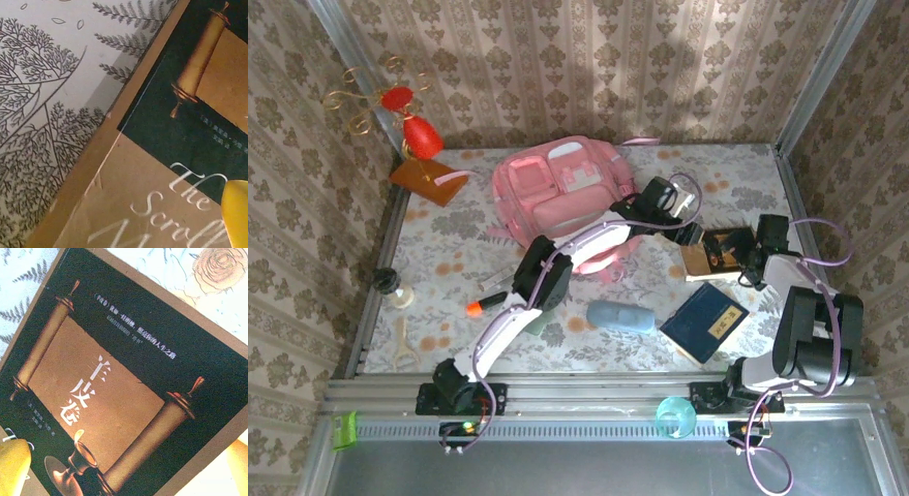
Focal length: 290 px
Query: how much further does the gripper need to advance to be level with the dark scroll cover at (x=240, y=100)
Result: approx. 7.2 centimetres
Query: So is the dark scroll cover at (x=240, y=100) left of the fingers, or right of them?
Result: right
